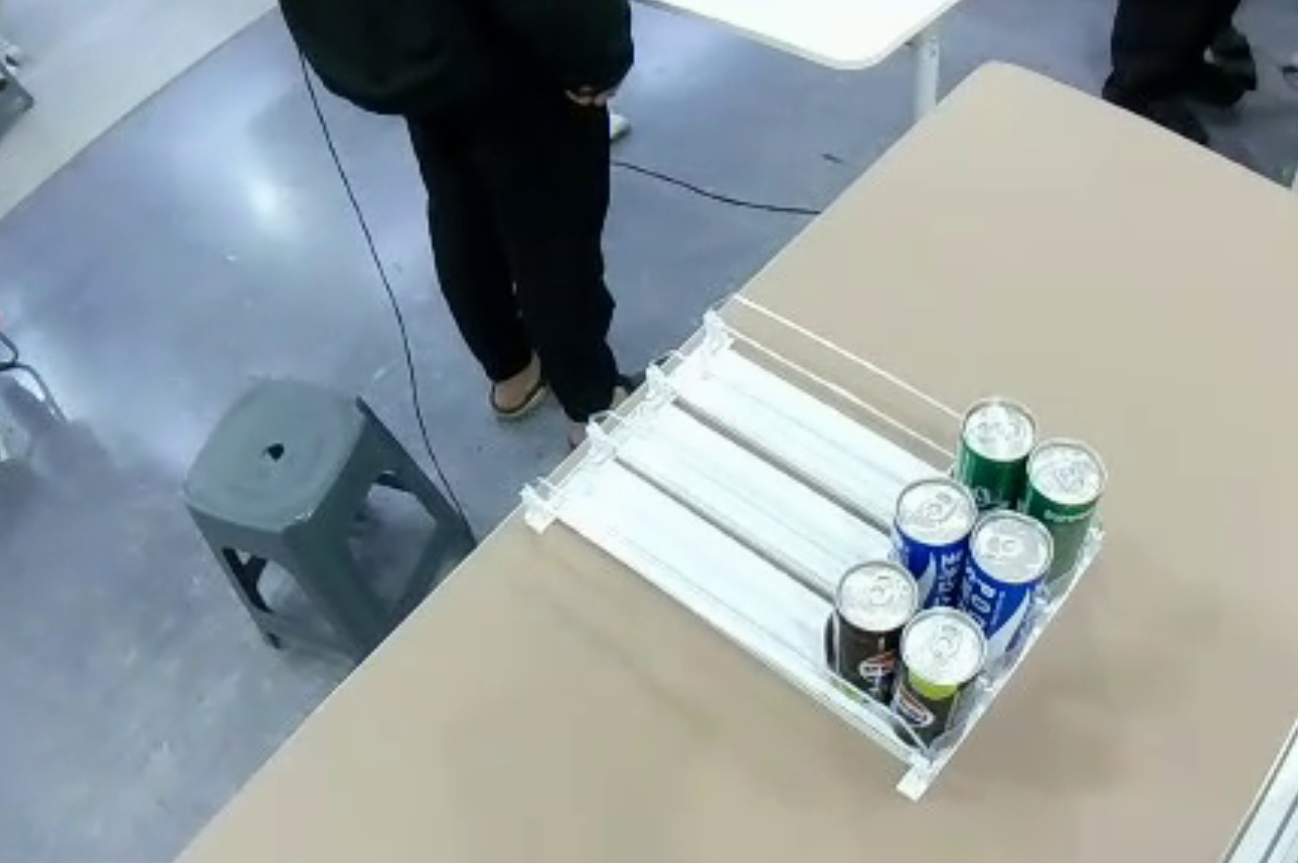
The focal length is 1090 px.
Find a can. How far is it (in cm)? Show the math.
Pixel: (982, 568)
Edges: (967, 558), (1036, 591)
Size in pixels = √((1036 - 967)² + (591 - 558)²) = 76 px
True size ≈ 4.7 cm
Distance from the camera = focal length × true size / size in pixels = 1090 × 4.7 / 76 = 67.4 cm
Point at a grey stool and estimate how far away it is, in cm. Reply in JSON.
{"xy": [306, 484], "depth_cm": 152.2}
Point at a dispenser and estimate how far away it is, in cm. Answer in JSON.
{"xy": [689, 469], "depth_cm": 86.7}
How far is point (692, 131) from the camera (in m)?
2.404
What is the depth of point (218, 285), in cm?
240.9
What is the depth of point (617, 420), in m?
0.894
